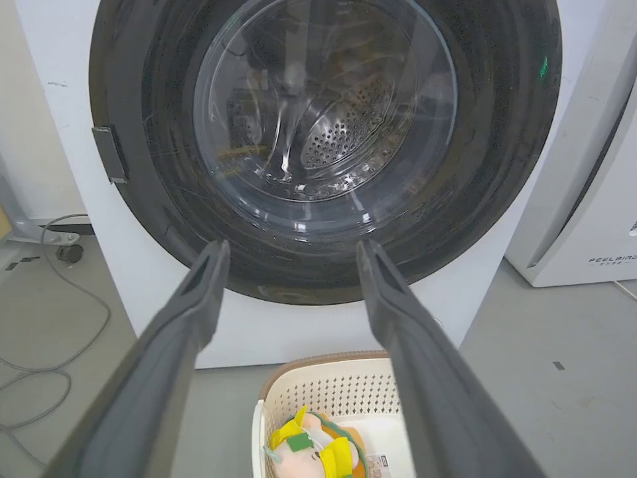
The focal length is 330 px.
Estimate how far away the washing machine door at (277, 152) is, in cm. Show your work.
Real size ≈ 46.9 cm
Endpoints: (117, 152), (540, 152)
Apparent size = 540 - 117 = 423 px
Depth = focal length · real size / apparent size = 330 · 46.9 / 423 = 36.6 cm
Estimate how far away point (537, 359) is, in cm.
66.1
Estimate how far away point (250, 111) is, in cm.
39.7
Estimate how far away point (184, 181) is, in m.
0.389
